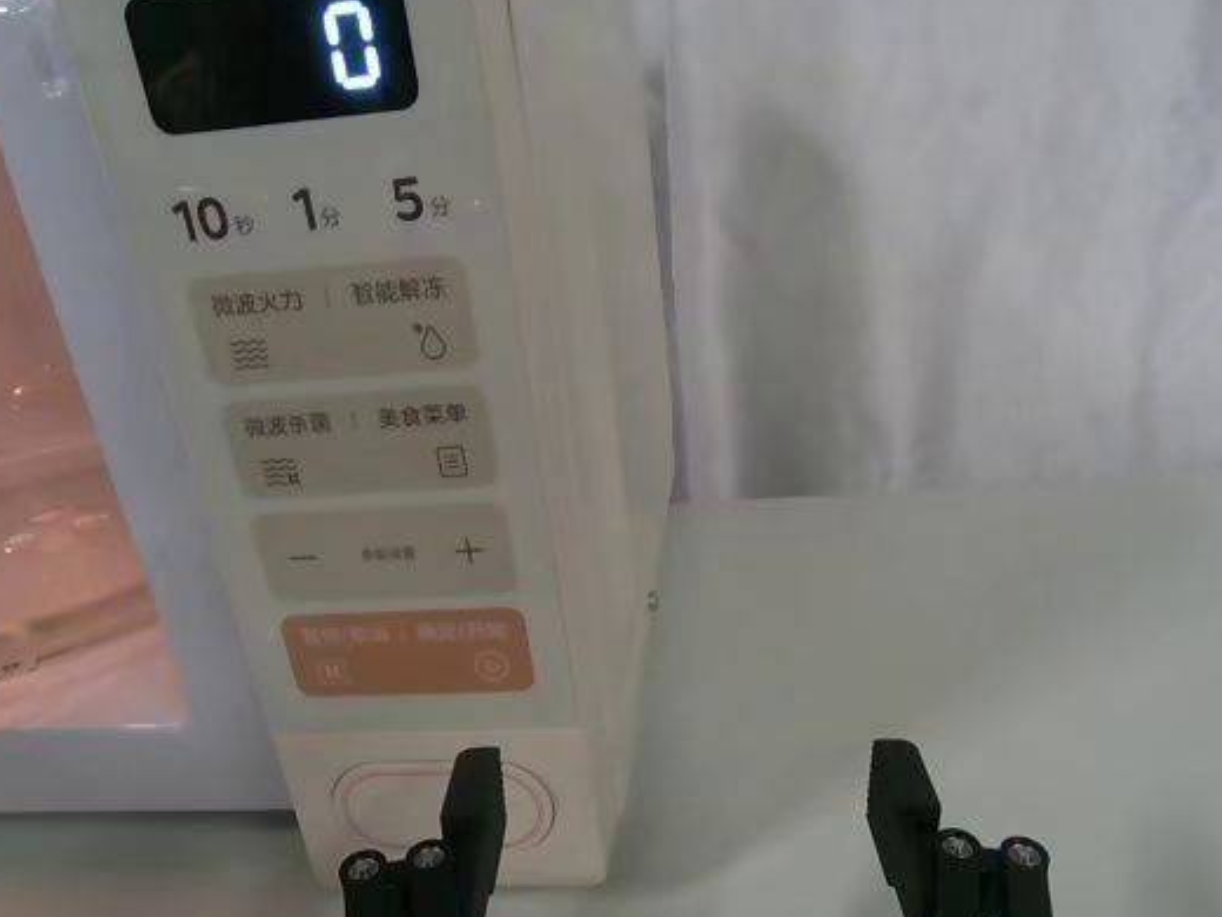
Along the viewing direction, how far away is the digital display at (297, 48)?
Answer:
approx. 16.7 cm
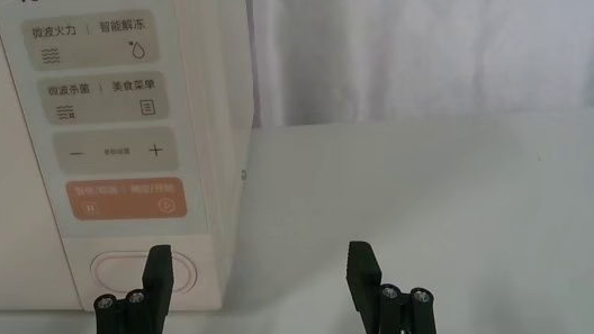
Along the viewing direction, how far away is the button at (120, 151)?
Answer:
approx. 20.7 cm
